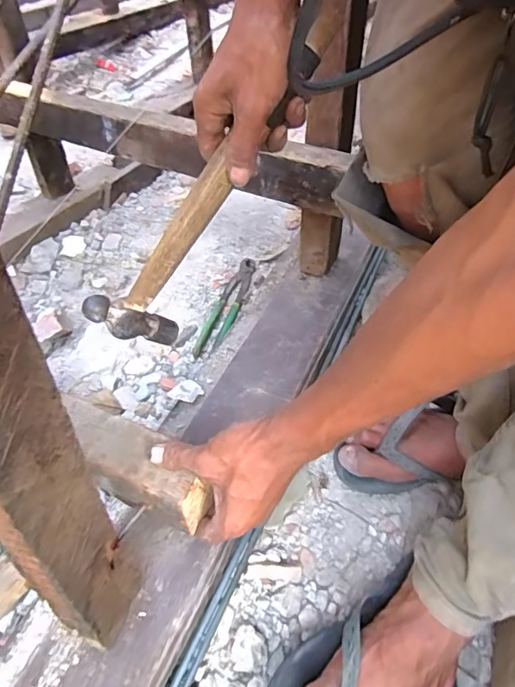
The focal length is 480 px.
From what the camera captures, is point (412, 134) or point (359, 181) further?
point (359, 181)

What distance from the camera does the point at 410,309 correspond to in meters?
0.278

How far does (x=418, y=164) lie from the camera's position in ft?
0.995

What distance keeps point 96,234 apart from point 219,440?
77.3cm

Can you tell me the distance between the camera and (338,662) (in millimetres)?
462

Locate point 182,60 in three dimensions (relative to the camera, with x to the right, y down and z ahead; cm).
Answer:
(-32.5, -123.8, 199.5)

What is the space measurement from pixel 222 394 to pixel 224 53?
0.404 metres

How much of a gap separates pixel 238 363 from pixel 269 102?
38.1cm

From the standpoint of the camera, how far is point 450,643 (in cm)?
45.5

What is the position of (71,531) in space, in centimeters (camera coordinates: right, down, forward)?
(-12.4, 12.3, 34.4)

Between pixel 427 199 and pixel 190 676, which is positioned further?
pixel 190 676

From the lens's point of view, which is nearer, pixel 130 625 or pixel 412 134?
pixel 412 134

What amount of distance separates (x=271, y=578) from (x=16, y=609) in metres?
0.253

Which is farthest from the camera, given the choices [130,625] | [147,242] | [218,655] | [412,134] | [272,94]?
[147,242]

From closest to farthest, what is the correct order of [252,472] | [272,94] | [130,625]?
1. [272,94]
2. [252,472]
3. [130,625]

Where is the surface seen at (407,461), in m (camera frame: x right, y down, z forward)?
(0.183, 0.139, 0.596)

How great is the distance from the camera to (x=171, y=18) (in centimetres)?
223.2

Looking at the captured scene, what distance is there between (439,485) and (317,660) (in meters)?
0.248

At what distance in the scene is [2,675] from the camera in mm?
447

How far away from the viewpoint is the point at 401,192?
34.2 centimetres

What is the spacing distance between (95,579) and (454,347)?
0.317 m

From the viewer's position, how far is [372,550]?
1.899 feet

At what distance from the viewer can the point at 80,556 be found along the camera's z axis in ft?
1.195
